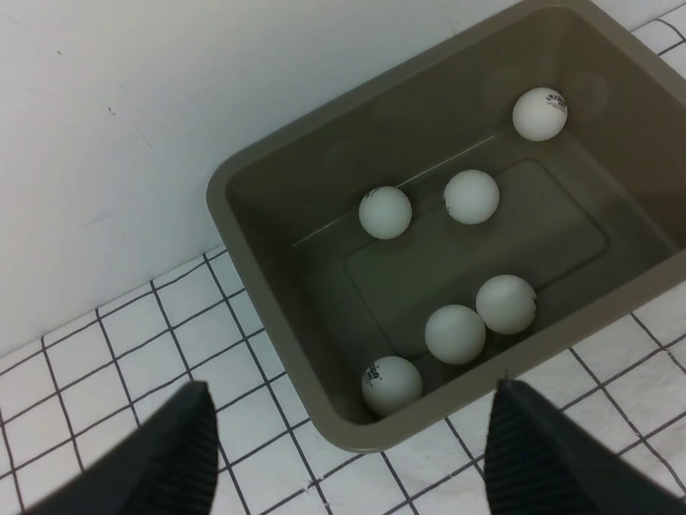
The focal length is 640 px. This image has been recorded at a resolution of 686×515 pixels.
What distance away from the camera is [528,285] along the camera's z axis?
434 mm

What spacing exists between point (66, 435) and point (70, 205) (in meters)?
0.172

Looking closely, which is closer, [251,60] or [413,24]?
[251,60]

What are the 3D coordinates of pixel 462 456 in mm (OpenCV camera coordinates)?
(77, 128, 416)

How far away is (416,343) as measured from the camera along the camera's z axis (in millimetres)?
456

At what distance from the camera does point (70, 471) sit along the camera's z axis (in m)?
0.456

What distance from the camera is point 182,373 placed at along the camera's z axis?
0.477 m

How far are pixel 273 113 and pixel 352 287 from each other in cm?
14.1

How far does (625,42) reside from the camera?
0.433 meters

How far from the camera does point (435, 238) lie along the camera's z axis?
1.628 feet

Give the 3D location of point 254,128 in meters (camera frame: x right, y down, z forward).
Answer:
(-0.061, -0.089, 0.446)

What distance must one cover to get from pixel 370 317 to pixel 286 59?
189 millimetres

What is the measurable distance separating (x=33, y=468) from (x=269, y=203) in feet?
0.837

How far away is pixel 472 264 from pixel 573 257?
0.071 meters

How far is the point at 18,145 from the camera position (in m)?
0.372

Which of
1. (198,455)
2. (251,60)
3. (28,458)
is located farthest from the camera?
(28,458)

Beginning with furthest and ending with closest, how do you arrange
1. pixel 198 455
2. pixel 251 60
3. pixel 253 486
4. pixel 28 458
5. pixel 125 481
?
pixel 28 458 > pixel 253 486 > pixel 251 60 > pixel 198 455 > pixel 125 481

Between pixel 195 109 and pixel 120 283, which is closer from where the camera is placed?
pixel 195 109

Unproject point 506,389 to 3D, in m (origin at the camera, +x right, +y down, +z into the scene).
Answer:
(0.028, 0.022, 0.109)

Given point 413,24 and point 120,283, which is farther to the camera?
point 120,283

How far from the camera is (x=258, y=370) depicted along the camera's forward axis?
468 mm

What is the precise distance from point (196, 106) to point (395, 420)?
228mm

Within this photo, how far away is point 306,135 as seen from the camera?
0.443 metres
